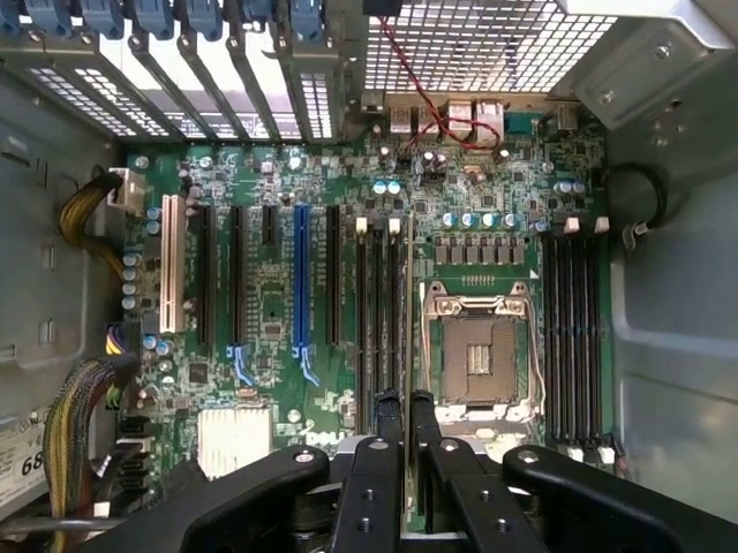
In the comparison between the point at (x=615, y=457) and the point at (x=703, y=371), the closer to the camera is the point at (x=703, y=371).
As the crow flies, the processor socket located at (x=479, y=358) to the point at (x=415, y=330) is 4.6cm.
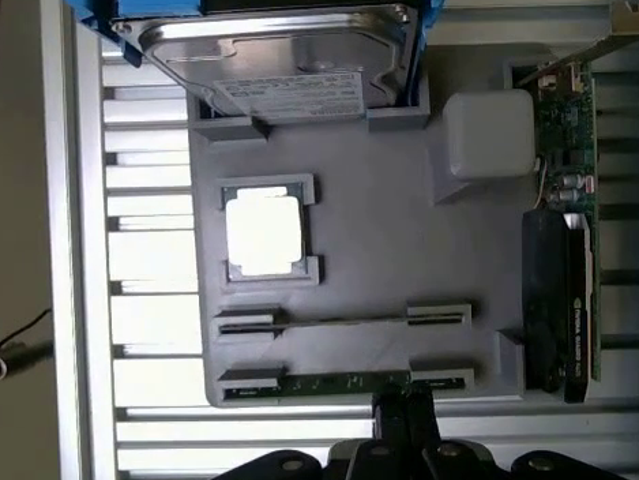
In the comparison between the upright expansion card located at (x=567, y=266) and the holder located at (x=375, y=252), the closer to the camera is the upright expansion card.
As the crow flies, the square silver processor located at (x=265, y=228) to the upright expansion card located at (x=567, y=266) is 16.3cm.
